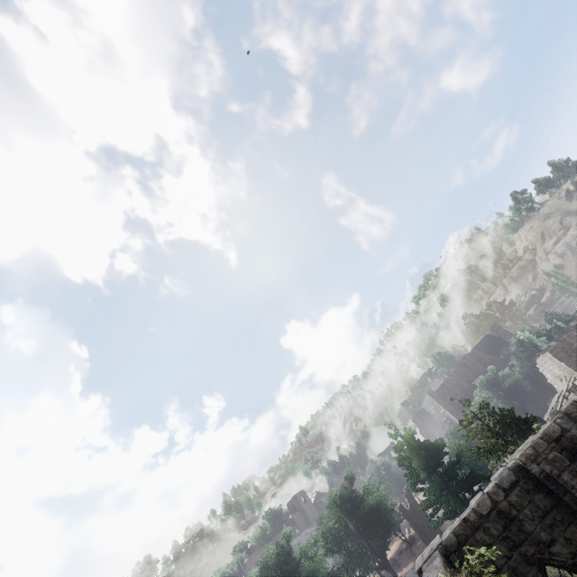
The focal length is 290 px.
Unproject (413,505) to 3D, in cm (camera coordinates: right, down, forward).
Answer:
(1739, 3020, 4019)

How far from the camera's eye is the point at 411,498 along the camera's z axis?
4069 cm

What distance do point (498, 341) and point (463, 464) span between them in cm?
5047

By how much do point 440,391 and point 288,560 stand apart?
3759cm

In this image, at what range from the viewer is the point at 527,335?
144 ft

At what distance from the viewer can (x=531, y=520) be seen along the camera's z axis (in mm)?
9148

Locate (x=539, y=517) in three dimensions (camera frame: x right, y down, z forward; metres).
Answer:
(7.93, 7.25, 9.12)

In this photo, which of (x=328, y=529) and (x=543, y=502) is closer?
(x=543, y=502)

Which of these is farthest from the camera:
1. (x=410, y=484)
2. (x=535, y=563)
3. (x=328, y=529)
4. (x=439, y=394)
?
(x=439, y=394)

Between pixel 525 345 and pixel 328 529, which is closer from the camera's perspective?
pixel 328 529

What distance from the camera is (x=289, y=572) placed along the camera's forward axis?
32188 millimetres

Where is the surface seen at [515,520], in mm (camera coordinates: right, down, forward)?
(7288, 7462, 9273)

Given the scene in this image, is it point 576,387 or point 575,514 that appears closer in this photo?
point 575,514

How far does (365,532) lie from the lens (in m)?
34.8

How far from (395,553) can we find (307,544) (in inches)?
1242

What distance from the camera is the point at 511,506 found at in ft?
31.0

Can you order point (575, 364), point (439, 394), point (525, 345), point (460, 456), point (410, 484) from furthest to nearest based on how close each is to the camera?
point (439, 394) → point (525, 345) → point (575, 364) → point (410, 484) → point (460, 456)

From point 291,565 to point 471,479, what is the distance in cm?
2393

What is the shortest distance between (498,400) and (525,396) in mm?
3541

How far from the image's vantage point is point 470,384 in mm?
52938

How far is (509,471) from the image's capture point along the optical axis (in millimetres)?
9828

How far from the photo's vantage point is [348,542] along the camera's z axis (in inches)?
1366

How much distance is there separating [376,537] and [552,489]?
3427 cm
